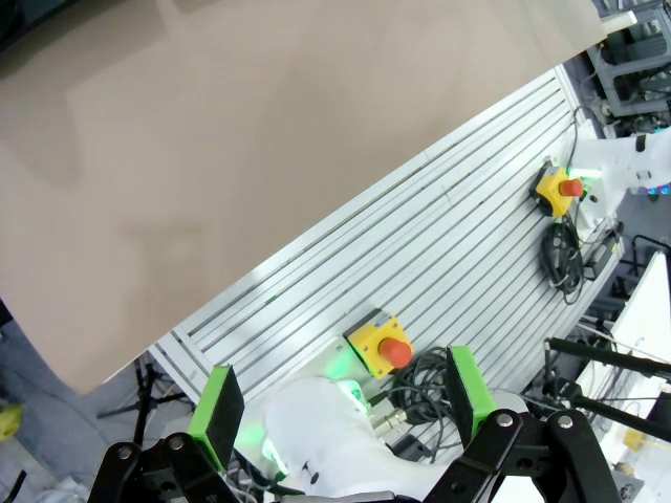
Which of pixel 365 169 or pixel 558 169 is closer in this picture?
pixel 365 169

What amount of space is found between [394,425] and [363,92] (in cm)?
49.6

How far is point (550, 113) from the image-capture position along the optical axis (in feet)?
2.423

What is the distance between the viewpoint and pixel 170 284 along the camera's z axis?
35.8 centimetres

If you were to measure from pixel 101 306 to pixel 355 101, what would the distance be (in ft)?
1.174

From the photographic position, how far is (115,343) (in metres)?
0.340

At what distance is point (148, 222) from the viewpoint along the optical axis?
13.51 inches

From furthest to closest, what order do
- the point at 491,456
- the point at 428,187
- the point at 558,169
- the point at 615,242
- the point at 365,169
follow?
the point at 615,242 > the point at 558,169 > the point at 428,187 > the point at 365,169 > the point at 491,456

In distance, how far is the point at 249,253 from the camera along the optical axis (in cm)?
38.7

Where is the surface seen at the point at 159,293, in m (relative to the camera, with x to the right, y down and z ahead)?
(-0.181, 0.036, 0.354)

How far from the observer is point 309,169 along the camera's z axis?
15.83 inches

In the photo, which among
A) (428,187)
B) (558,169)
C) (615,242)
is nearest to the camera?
(428,187)

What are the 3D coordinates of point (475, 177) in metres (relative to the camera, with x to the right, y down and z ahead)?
(0.253, -0.149, 0.663)

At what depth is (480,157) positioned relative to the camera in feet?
2.181

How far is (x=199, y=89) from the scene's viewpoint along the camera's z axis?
1.137 feet

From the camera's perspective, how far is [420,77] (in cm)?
44.4

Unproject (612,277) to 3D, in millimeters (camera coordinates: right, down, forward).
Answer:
(1767, 123, 2006)

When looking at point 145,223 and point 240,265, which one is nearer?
point 145,223

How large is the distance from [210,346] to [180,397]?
2.566 feet

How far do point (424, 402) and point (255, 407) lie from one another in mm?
294

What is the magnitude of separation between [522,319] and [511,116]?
43.1cm

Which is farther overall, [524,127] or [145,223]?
[524,127]

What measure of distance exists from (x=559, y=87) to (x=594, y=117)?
5.683 feet
